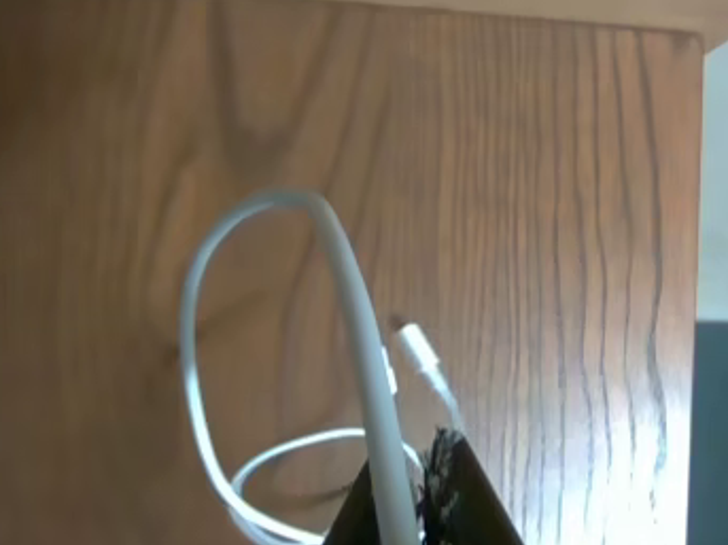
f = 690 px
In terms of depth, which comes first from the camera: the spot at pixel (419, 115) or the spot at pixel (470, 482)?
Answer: spot at pixel (470, 482)
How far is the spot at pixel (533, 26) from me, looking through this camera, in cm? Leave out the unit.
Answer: 36.7
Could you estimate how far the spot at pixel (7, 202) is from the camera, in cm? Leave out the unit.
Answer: 35.6
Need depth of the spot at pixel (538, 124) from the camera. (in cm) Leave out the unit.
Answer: 36.4
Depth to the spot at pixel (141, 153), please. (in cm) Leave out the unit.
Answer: 35.9
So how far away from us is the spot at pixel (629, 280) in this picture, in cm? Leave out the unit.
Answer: 36.3
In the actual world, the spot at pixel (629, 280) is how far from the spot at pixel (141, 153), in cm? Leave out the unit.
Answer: 26.5
